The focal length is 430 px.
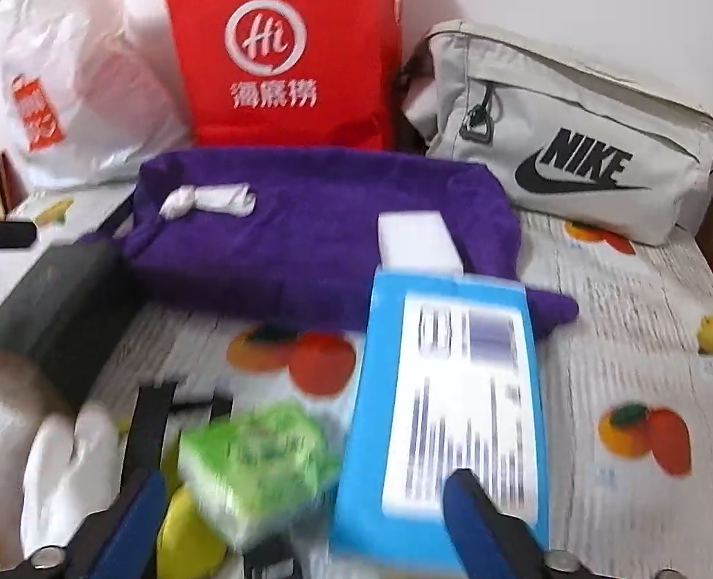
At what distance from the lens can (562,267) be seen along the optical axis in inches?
13.78

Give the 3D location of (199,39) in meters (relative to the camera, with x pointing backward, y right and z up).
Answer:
(-0.382, -0.155, 0.277)

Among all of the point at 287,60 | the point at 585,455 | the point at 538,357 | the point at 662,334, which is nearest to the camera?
the point at 585,455

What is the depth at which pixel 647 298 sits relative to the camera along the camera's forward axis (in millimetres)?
328

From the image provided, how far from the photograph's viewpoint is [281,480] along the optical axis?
167mm

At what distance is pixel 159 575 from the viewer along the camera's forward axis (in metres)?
0.140

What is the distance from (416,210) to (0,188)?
844 mm

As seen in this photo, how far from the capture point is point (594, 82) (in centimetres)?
33.6

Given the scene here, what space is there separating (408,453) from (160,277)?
0.214 metres

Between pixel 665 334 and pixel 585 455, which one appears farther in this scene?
pixel 665 334

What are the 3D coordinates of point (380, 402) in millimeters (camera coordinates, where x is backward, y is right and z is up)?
(-178, 11, -48)

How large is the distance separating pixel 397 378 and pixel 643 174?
355 millimetres

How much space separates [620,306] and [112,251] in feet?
1.308

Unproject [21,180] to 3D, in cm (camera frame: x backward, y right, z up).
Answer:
(-68.2, -69.1, 26.9)

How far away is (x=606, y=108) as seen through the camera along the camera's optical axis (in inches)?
13.36

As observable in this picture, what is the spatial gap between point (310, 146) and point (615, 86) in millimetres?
329

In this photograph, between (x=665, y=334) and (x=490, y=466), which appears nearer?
(x=490, y=466)

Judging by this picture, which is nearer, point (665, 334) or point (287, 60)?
point (665, 334)

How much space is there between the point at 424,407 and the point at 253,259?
20.7 centimetres

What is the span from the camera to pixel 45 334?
20.0 cm

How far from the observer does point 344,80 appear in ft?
1.282

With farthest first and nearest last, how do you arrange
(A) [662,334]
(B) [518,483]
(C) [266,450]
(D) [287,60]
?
1. (D) [287,60]
2. (A) [662,334]
3. (C) [266,450]
4. (B) [518,483]

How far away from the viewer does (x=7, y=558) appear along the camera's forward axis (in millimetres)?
145
